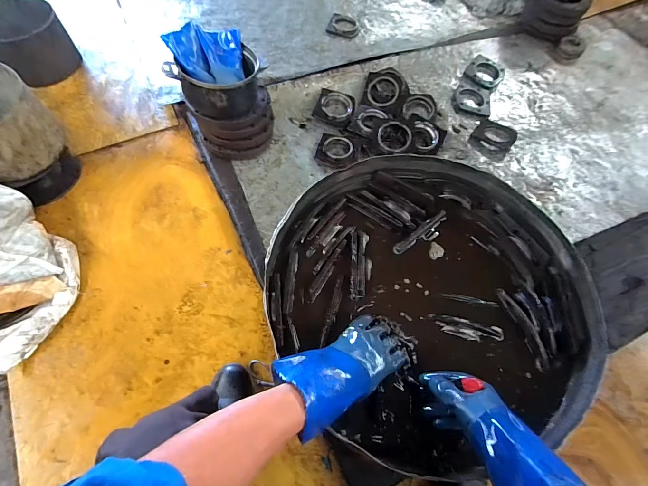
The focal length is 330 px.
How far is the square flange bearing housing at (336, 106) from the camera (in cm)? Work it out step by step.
Endpoints: (316, 101), (352, 116)
Actual span ~ 15.1 cm
Span in pixels = sqrt((352 - 316)**2 + (116 - 101)**2) = 39 px
Distance from the camera = focal length * actual span / span in pixels = 330 * 15.1 / 39 = 127.8 cm
